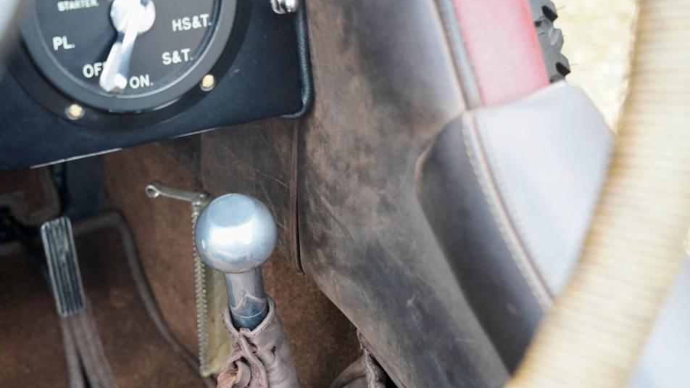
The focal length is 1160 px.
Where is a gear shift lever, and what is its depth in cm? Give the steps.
Location: (238, 252)
Edges: (228, 195), (252, 328)
Apparent span = √((252 − 228)² + (328 − 195)²) = 135 px
True span ≈ 8.3 cm
Depth = focal length × true span / apparent span = 1160 × 8.3 / 135 = 71.3 cm
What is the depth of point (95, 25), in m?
0.652
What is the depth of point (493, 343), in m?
0.618
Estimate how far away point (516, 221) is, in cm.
59.6
